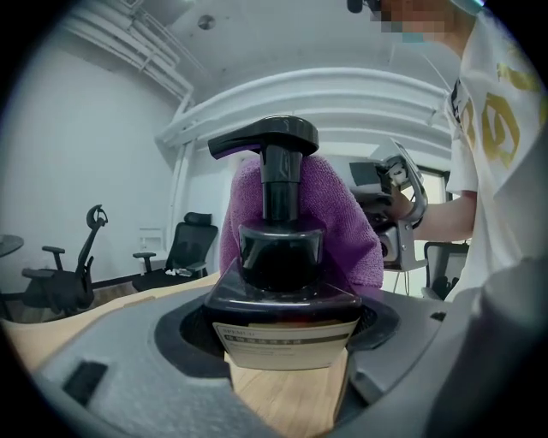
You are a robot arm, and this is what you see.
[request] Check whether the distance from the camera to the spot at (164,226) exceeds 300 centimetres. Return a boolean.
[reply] False
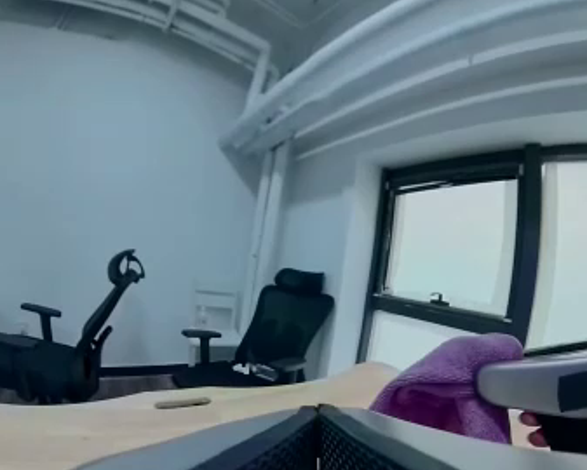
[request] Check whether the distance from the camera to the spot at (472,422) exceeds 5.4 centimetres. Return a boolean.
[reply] True
